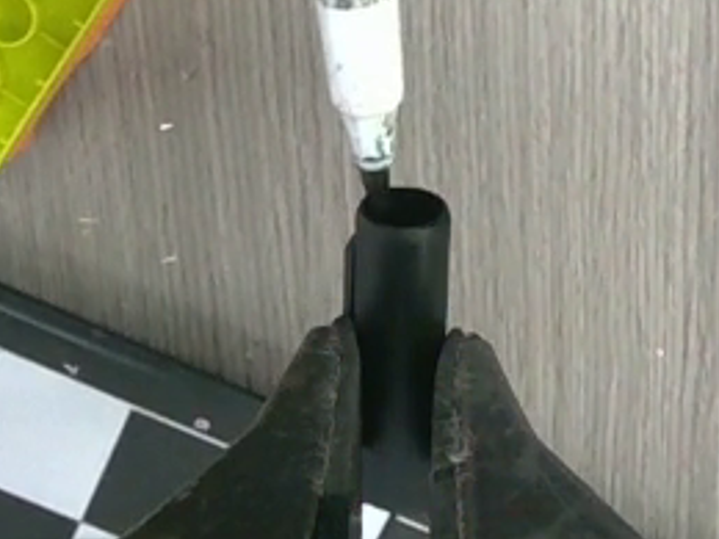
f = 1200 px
> Is it more than 20 inches from the camera to the surface at [587, 106]?
no
> What distance separates the surface at [427, 236] from the camera?
about 5.2 inches
> how far between the black cap seen at [402, 258] and the surface at [587, 106]
about 6.9 inches
> Give the depth of the black cap seen at [402, 258] relative to the camera.
about 5.2 inches
> Is the surface at [17, 64] out past 18 inches from the camera?
no
> Compute the depth of the surface at [145, 131] in camera coordinates.
about 11.9 inches
> How far is the surface at [427, 236] to the surface at [6, 438]?
about 8.0 inches
